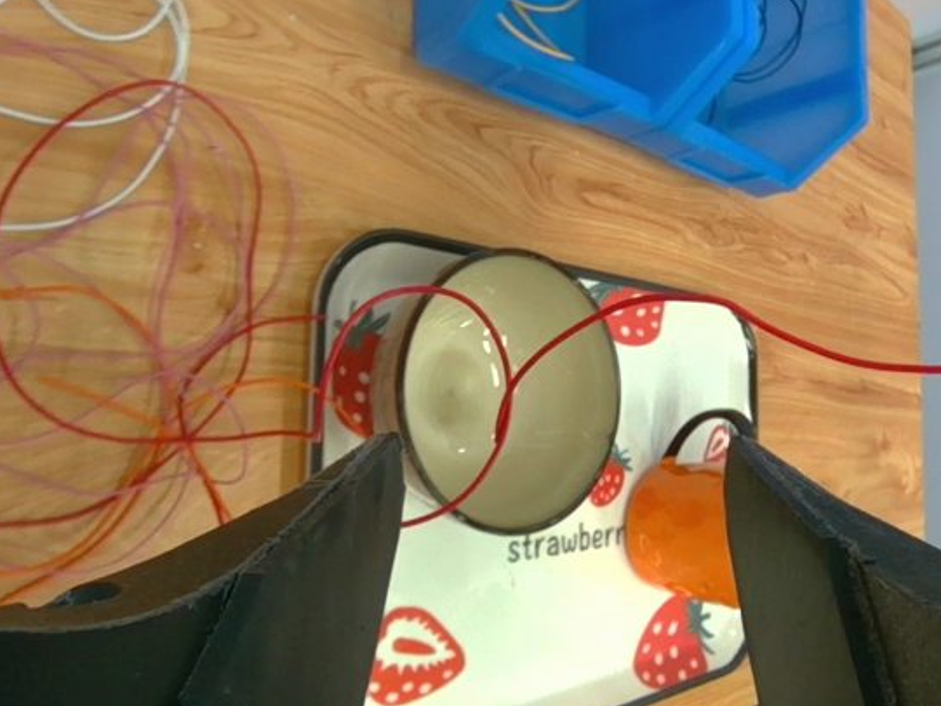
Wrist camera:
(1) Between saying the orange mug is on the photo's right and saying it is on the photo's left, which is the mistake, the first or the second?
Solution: the second
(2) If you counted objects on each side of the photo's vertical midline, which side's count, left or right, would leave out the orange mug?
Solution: left
